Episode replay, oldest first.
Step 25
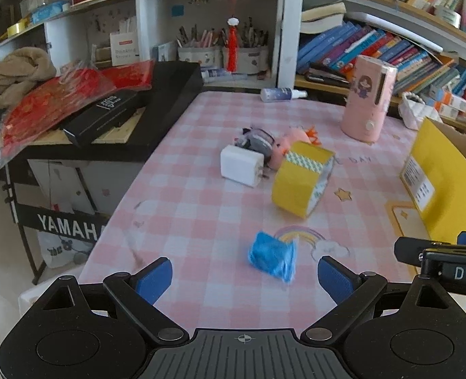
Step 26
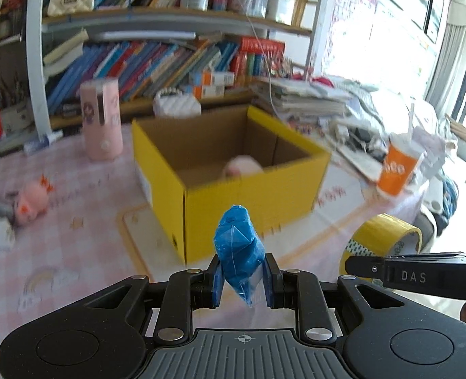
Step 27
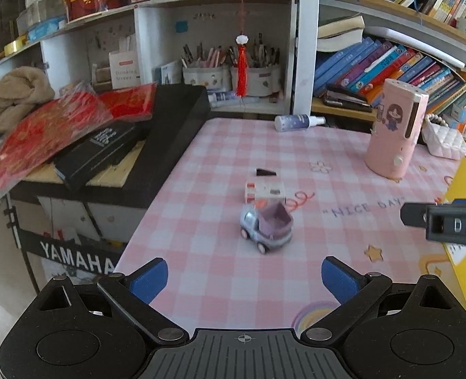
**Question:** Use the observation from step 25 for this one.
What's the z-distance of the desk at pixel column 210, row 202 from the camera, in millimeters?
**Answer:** 320

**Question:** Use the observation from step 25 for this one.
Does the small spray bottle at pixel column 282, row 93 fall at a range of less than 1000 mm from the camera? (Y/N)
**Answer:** Y.

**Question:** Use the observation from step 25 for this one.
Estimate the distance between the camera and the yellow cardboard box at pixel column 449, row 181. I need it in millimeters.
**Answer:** 240

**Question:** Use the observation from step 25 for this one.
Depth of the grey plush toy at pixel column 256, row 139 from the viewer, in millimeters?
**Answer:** 330

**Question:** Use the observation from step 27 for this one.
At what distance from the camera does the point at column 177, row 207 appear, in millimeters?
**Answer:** 344

